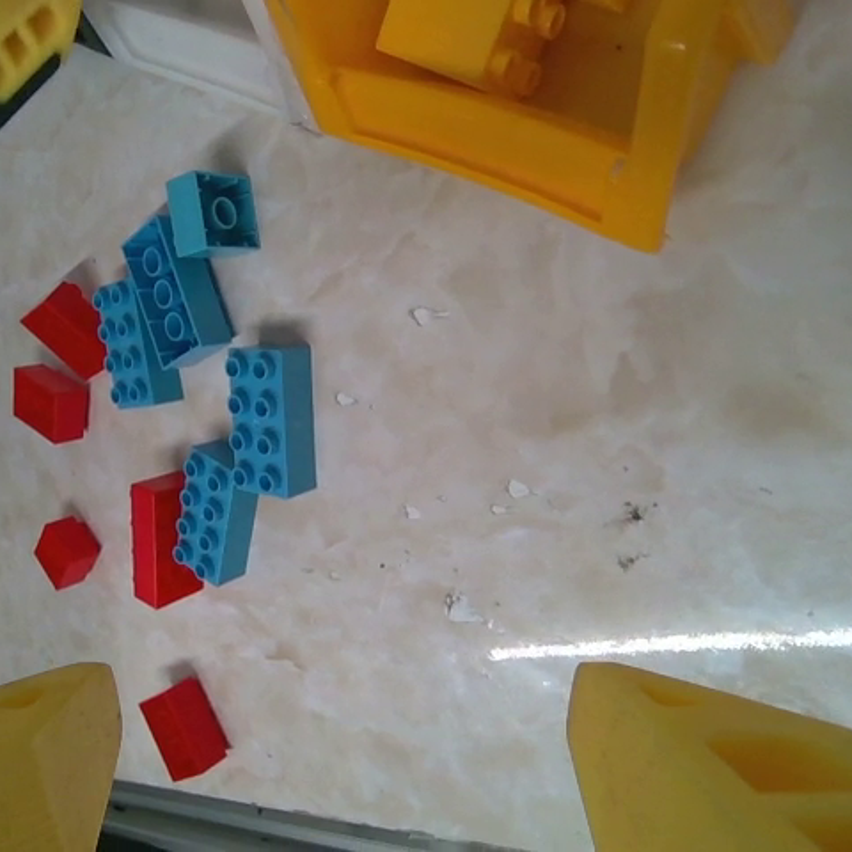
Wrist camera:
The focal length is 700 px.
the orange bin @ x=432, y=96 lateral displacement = 26 mm to the right
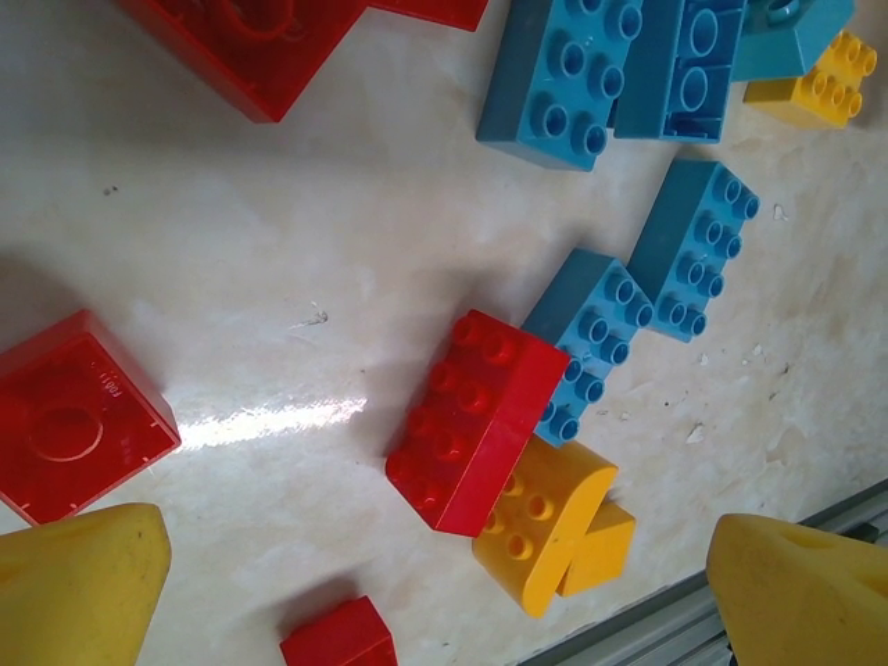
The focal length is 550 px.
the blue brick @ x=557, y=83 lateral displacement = 32 mm to the right
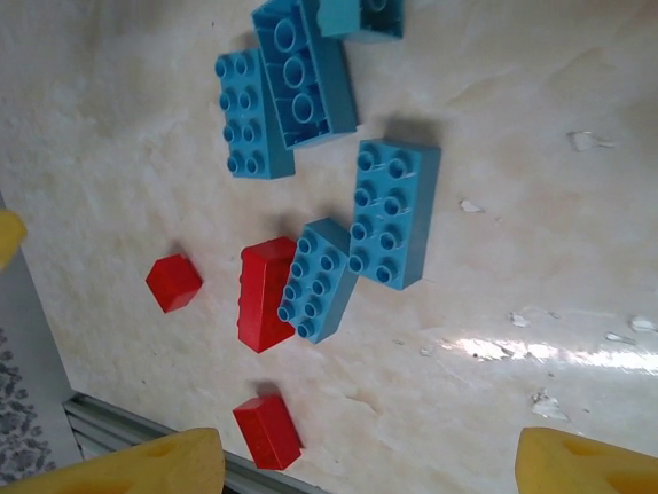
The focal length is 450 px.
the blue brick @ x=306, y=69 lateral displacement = 27 mm to the left
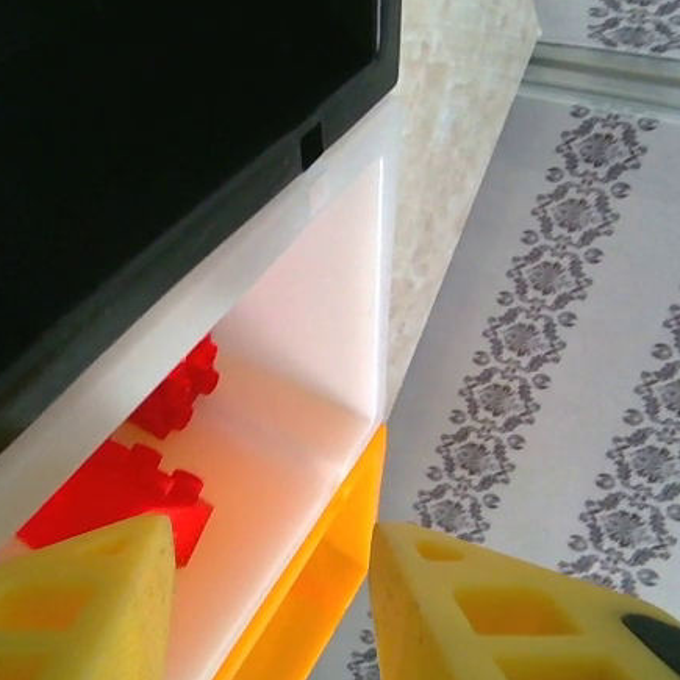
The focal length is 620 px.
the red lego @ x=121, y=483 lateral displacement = 42 mm to the left
